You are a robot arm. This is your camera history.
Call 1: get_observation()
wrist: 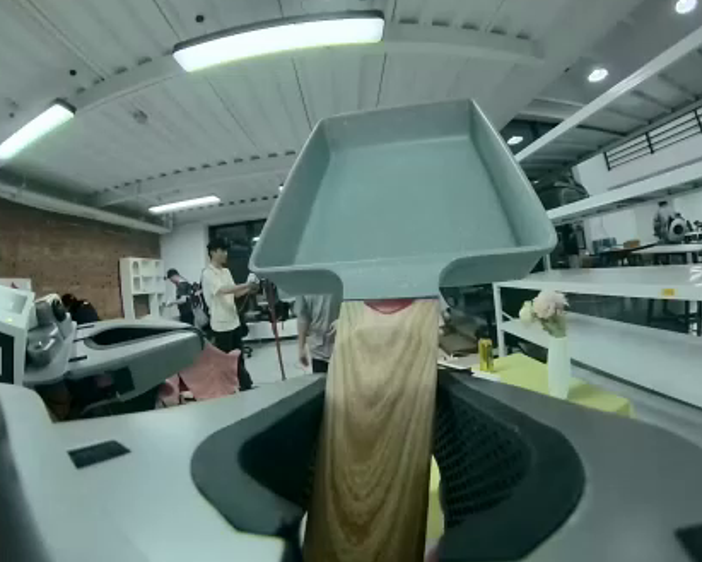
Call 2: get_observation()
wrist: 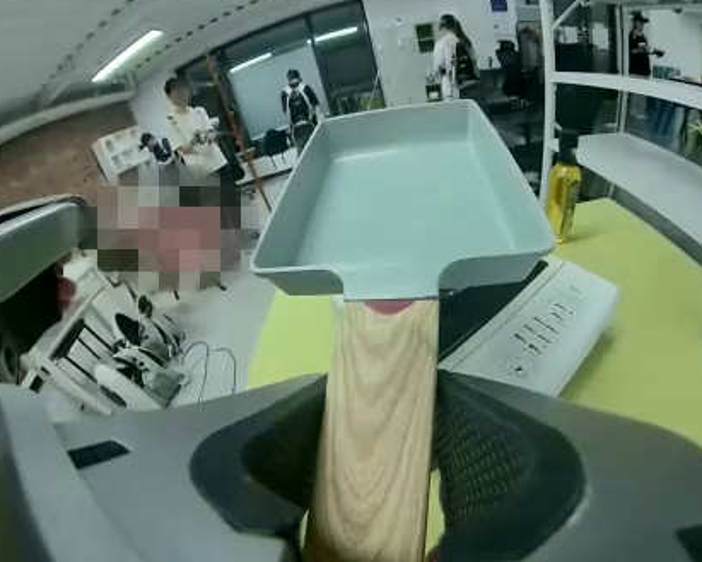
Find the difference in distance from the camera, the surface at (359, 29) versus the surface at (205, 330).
1.127 m.
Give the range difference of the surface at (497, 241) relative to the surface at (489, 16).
-2.238 m.
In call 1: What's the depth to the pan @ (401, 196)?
0.167 m.
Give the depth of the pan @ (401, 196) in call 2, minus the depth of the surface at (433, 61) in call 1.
-1.423 m.
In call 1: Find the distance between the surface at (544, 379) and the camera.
0.781 m.
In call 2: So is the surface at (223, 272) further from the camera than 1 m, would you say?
Yes.
